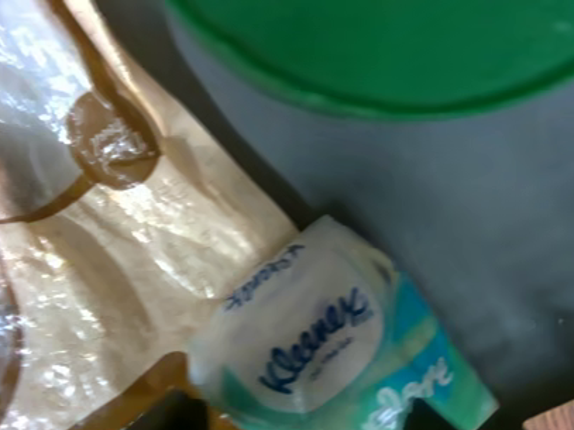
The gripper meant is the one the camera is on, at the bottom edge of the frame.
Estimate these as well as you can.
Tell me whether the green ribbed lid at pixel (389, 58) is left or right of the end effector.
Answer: The answer is right.
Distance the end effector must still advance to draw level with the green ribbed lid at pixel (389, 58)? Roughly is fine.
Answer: Close to 6 centimeters.
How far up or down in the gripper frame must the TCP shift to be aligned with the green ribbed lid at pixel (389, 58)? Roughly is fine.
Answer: It's 7 centimeters up in the gripper's frame.
